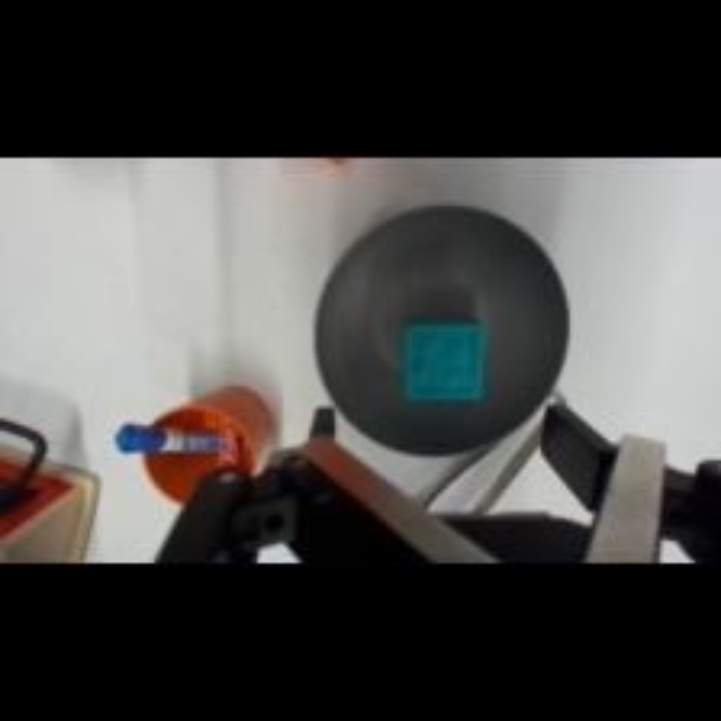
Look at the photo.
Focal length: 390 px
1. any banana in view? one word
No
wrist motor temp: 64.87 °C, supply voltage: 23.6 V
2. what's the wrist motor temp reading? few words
64.87 °C
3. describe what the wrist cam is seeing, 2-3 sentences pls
A dark grey round bowl or pan sits on a white surface with a teal square block inside it. To its left is an orange cup holding a blue-capped marker, and part of a red and cream object shows at the left edge. The gripper's black and metallic fingers are visible along the bottom.
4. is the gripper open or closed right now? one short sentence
The gripper is open.
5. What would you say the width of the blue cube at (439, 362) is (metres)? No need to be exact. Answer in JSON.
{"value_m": 0.05}
